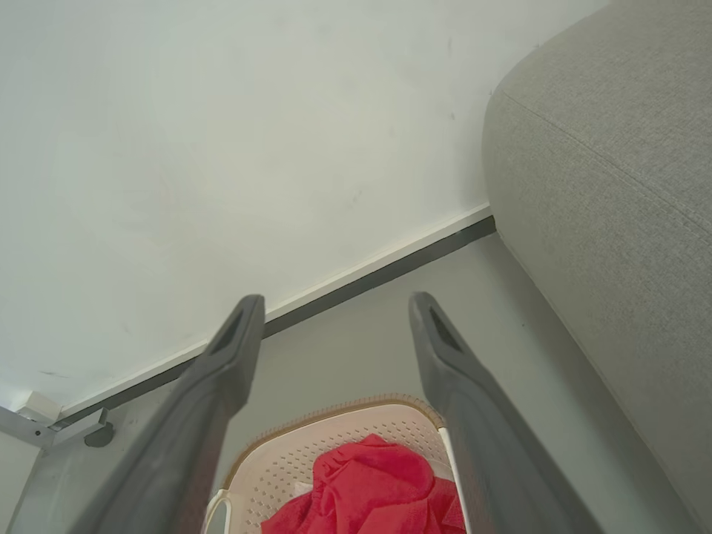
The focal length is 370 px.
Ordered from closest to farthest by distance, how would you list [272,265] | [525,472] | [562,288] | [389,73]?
[525,472], [562,288], [389,73], [272,265]

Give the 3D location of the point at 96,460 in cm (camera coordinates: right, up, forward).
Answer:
(-61.5, -45.6, 79.5)

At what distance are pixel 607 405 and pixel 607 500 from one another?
11.0 centimetres

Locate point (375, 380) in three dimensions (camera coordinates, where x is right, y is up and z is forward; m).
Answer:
(0.034, -0.196, 0.612)

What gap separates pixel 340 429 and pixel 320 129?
1.438 feet

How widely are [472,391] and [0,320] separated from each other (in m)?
0.993

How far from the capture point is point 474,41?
20.60 inches

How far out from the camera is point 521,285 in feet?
1.989

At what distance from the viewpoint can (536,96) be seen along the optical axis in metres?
0.371

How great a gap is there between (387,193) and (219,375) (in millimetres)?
587

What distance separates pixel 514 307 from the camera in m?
0.587

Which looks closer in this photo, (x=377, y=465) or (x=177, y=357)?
(x=377, y=465)

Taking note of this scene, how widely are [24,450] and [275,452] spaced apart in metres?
0.725

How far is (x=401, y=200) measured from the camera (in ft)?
2.150

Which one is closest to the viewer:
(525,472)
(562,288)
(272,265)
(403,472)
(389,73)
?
(525,472)

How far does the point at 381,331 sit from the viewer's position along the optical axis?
0.680 m

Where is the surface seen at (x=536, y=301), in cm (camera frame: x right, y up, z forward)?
(28.6, -5.5, 57.4)

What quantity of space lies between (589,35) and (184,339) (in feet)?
2.761

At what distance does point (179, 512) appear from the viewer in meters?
0.058

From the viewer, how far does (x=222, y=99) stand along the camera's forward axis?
53.1cm

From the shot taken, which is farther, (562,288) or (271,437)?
(271,437)

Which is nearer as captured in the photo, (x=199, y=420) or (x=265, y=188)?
(x=199, y=420)

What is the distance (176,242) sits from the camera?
653 mm
